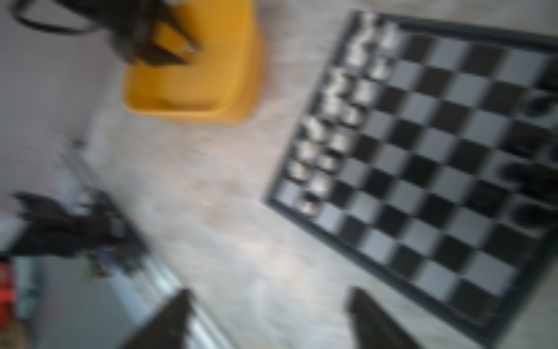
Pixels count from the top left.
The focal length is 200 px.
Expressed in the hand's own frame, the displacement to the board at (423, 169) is 6in to the right, 1in up and 5in forward.
